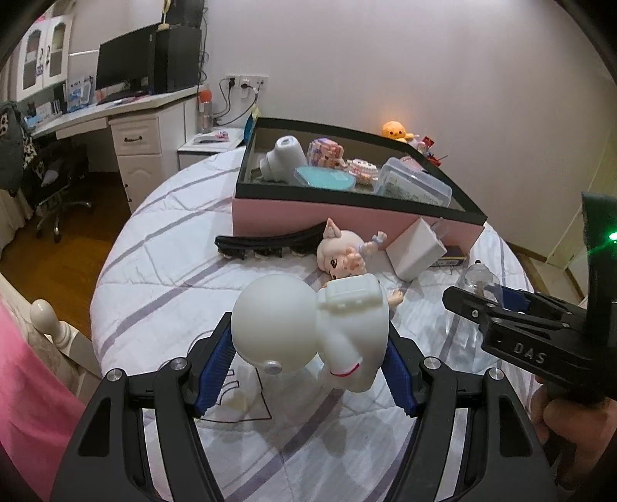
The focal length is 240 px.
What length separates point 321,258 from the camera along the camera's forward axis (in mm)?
187

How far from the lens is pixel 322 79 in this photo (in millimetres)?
1059

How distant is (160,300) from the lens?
14.6cm

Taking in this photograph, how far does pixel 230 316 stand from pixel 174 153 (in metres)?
1.187

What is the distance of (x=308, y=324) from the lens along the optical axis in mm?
87

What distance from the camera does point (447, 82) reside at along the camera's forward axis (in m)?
0.954

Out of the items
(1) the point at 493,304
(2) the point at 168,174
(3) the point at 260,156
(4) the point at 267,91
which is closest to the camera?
(1) the point at 493,304

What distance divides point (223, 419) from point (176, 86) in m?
1.316

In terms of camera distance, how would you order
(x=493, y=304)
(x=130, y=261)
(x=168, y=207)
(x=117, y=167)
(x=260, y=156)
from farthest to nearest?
(x=117, y=167) > (x=260, y=156) > (x=168, y=207) > (x=130, y=261) > (x=493, y=304)

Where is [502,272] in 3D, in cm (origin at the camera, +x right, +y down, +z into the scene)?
(27.6, 2.5, 24.2)

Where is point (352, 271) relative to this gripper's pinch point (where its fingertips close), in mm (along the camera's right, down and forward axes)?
(35, -22, 36)

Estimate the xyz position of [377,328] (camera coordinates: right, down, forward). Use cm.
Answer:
(2.8, 2.8, 8.4)

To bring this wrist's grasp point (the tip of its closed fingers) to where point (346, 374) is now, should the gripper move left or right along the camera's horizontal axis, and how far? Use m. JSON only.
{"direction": "right", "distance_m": 0.017}

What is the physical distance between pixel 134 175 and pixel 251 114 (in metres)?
0.681

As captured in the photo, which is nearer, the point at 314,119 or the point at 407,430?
the point at 407,430

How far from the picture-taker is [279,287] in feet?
0.310

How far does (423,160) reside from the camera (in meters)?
0.339

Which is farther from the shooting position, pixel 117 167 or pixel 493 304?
pixel 117 167

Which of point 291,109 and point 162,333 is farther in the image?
point 291,109

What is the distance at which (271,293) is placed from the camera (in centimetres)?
9.2

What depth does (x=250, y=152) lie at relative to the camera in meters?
0.261

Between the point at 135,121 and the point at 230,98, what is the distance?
607 mm

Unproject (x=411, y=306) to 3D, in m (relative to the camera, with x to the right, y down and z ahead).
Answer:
(0.092, 0.044, 0.183)

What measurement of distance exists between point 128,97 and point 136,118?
356 millimetres

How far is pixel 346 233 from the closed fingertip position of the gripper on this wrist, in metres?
0.081

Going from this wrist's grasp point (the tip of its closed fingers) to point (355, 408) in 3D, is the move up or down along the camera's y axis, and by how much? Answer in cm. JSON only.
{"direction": "down", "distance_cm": 5.7}

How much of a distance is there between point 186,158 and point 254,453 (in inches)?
48.81
